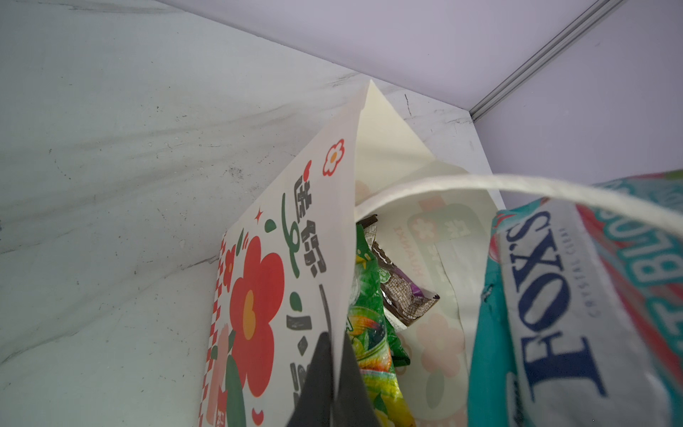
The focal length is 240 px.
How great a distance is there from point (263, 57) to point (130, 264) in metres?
0.412

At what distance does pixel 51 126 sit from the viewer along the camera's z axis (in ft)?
0.966

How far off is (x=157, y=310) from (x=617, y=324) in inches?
13.95

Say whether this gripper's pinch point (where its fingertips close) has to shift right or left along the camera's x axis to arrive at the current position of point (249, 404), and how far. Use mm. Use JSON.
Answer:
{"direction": "left", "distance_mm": 46}

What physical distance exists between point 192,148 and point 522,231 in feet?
1.310

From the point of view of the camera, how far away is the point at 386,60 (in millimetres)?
615

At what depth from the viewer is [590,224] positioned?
7.5cm

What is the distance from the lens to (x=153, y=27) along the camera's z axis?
1.329 feet

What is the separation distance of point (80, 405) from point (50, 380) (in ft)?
0.112

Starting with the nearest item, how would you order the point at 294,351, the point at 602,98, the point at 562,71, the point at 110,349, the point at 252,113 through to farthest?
the point at 294,351, the point at 110,349, the point at 252,113, the point at 602,98, the point at 562,71

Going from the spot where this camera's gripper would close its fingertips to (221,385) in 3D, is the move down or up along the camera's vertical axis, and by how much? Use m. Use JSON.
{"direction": "down", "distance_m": 0.075}

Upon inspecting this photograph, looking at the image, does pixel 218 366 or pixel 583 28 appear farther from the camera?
pixel 583 28

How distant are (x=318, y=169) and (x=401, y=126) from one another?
0.051 metres

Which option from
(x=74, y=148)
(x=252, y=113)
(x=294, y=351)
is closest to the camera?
(x=294, y=351)

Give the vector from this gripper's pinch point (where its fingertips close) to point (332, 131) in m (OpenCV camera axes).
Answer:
(-0.001, -0.087, 0.025)

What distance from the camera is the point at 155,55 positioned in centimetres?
38.8

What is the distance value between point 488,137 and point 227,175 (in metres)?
0.794

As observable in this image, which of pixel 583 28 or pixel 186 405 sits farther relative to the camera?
pixel 583 28

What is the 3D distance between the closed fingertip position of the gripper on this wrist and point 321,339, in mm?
10

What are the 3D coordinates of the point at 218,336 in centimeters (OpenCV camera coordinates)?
(-10.7, 10.9, 22.1)

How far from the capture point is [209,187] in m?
0.348

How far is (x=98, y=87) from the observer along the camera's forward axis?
334mm

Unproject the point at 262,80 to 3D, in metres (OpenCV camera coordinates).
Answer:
(-0.140, -0.232, 0.463)

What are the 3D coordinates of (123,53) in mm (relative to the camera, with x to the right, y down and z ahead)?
(-323, -223, 366)

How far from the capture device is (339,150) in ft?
0.354

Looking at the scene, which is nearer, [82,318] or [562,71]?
[82,318]

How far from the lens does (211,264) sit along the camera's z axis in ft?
1.024
